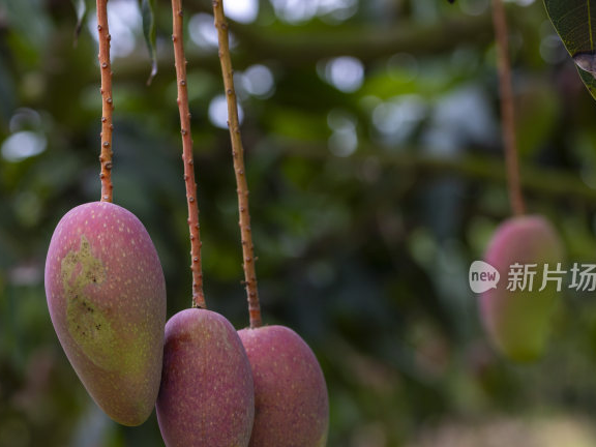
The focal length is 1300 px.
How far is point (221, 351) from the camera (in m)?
0.682
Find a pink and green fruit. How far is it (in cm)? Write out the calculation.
Location: (108, 307)
Edge pixels: (89, 204), (130, 425)
Size in pixels = √((130 − 89)² + (425 − 204)²) = 225 px
Real size ≈ 11.6 cm
Distance from the camera = focal length × real size / size in pixels = 1300 × 11.6 / 225 = 67.0 cm
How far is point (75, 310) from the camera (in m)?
0.665
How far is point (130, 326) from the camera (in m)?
0.668
